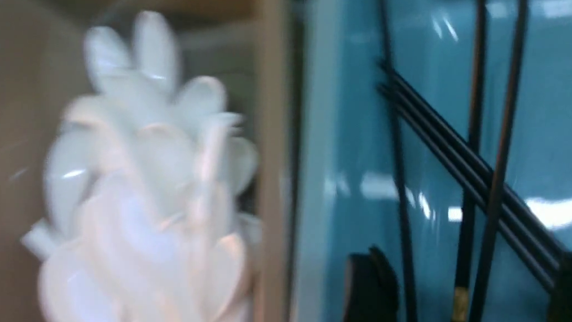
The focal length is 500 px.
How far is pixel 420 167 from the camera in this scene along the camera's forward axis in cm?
26.4

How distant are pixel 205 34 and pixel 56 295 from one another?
194mm

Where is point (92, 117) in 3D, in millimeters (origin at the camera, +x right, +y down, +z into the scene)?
(-119, -27, 309)

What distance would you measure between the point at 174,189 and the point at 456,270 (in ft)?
0.506

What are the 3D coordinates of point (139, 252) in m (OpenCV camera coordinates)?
(-0.081, 0.051, 0.279)

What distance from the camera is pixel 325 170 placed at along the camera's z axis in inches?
7.77

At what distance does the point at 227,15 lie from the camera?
0.337 metres

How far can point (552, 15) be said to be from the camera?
25.2 centimetres

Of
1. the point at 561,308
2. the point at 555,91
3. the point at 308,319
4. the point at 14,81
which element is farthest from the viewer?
the point at 14,81

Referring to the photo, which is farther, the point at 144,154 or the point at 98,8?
the point at 98,8

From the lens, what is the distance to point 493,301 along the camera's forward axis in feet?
0.806

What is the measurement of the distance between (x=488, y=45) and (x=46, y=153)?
0.942ft

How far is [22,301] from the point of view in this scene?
0.332 meters

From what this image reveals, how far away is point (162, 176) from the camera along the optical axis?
0.921ft

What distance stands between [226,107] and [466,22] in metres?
0.155

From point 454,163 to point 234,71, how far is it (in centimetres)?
16.4

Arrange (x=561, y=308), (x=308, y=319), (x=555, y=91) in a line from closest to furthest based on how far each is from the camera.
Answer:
(x=561, y=308) < (x=308, y=319) < (x=555, y=91)

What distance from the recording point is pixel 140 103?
30.8 centimetres

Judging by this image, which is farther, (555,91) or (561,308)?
(555,91)

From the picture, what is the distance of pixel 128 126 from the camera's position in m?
0.298

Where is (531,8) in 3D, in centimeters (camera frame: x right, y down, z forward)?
(12.5, -7.8, 25.8)

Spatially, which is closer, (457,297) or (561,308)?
(561,308)

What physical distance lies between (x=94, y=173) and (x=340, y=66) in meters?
0.184
